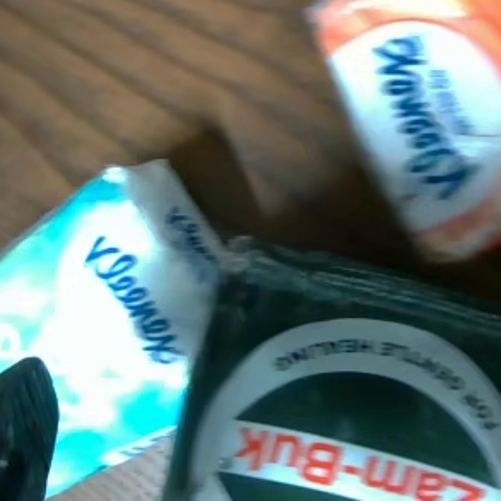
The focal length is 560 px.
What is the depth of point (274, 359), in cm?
8.4
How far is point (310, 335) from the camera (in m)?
0.08
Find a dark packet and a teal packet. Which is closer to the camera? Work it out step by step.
Dark packet: pixel (378, 392), depth ≈ 8.2 cm
Teal packet: pixel (89, 298), depth ≈ 11.3 cm
Depths: 8.2 < 11.3
Closer: dark packet
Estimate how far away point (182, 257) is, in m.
0.12
